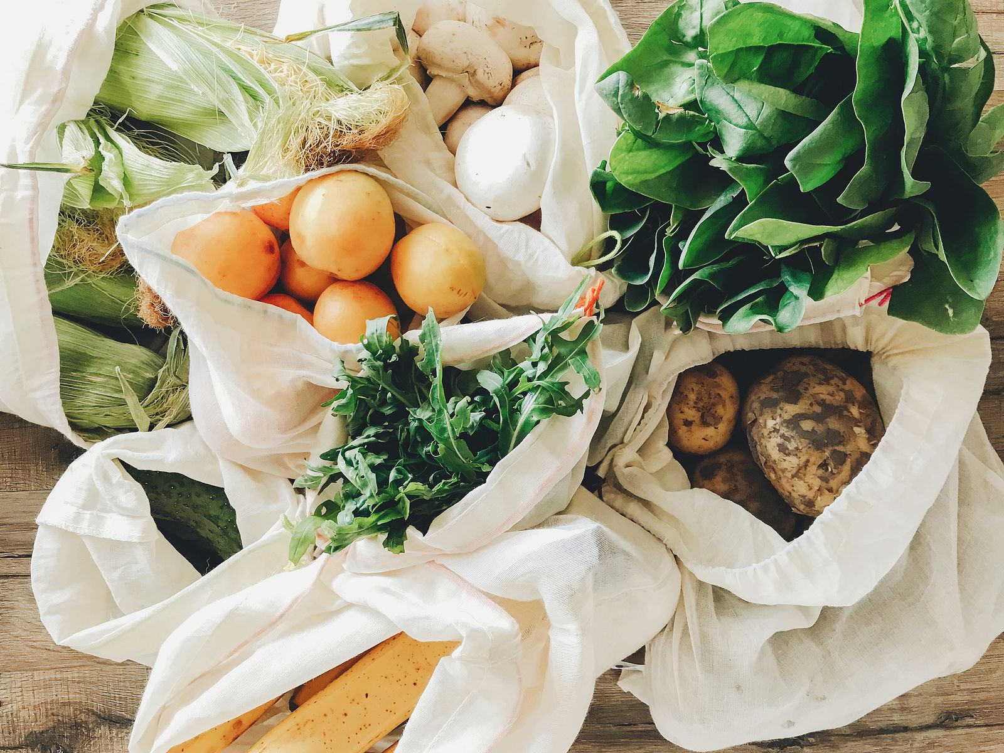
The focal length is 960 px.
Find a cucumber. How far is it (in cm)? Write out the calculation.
Pixel: (191, 516)
Opposite edges: (123, 463), (232, 555)
Span in pixels = sqrt((232 - 123)^2 + (555 - 463)^2) = 143 px
Physical span: about 8.6 cm
Depth = focal length * physical span / span in pixels = 960 * 8.6 / 143 = 57.7 cm
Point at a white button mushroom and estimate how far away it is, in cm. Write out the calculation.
Pixel: (506, 162)
Opposite edges: (488, 215), (525, 105)
Span in pixels = sqrt((525 - 488)^2 + (215 - 105)^2) = 116 px
Physical span: about 6.3 cm
Depth = focal length * physical span / span in pixels = 960 * 6.3 / 116 = 52.1 cm
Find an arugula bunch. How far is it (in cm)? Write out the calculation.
Pixel: (437, 425)
Opposite edges: (289, 555), (600, 316)
Span in pixels = sqrt((600 - 289)^2 + (555 - 316)^2) = 392 px
Physical span: about 19.5 cm
Depth = focal length * physical span / span in pixels = 960 * 19.5 / 392 = 47.8 cm
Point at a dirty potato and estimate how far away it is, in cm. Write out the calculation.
Pixel: (811, 430)
Opposite edges: (801, 356), (821, 512)
Span in pixels = sqrt((821 - 801)^2 + (512 - 356)^2) = 157 px
Physical span: about 8.8 cm
Depth = focal length * physical span / span in pixels = 960 * 8.8 / 157 = 53.8 cm
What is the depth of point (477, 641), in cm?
47.8
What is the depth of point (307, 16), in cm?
53.8
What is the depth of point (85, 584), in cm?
54.5
